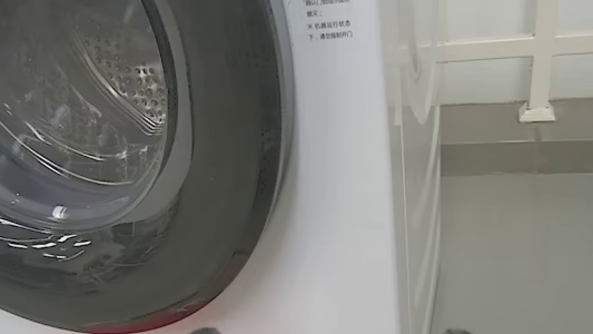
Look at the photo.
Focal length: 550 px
How far from the camera would you say point (185, 288) is? Answer in a sentence. Answer: The camera is 17.9 inches from point (185, 288).
How far from the camera would you say point (520, 66) is? Answer in a sentence. Answer: The camera is 51.6 inches from point (520, 66).
How far from the camera would you say point (367, 64) is? Answer in a sentence. Answer: The camera is 14.9 inches from point (367, 64).
How far from the camera would you say point (50, 117) is? Answer in a sentence. Answer: The camera is 20.6 inches from point (50, 117).
How far from the camera would you say point (61, 281) is? Answer in a sentence. Answer: The camera is 20.1 inches from point (61, 281).
How far from the camera would you say point (254, 79) is? Answer in a sentence. Answer: The camera is 14.5 inches from point (254, 79).
Estimate the true distance between point (520, 66) and point (254, 79). Tell me briefly. Answer: About 43.2 inches apart.
